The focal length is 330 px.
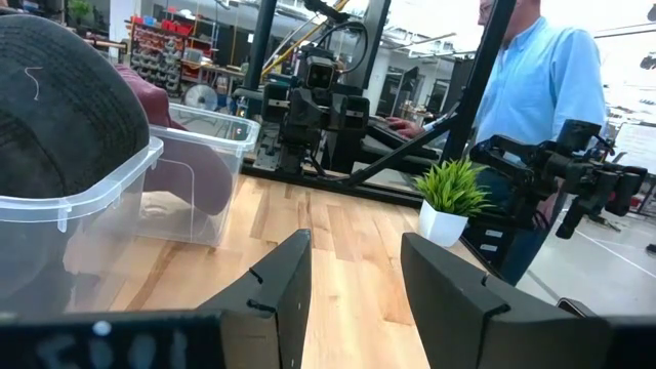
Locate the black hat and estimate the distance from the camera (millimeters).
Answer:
(60, 112), 221 millimeters

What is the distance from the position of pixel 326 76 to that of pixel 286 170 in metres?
0.190

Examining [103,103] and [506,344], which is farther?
[103,103]

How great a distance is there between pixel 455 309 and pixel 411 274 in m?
0.025

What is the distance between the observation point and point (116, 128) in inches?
9.69

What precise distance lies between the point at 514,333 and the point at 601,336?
0.053 feet

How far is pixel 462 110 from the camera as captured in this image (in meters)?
0.611

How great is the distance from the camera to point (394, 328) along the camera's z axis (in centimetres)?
35.5

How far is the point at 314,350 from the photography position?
0.994 feet

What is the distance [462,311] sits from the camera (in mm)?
68

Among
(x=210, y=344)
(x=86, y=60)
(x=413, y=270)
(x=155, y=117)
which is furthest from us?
(x=155, y=117)

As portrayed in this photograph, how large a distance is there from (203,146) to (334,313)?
22.0 cm

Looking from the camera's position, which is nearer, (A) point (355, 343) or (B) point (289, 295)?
(B) point (289, 295)

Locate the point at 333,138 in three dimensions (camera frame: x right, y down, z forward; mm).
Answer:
(6, -103, 720)

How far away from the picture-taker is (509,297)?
0.065 m

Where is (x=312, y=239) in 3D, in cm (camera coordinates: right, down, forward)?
(-2.8, 7.7, 48.5)

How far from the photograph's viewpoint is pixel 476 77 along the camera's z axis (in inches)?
23.33

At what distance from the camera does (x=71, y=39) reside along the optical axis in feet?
0.747
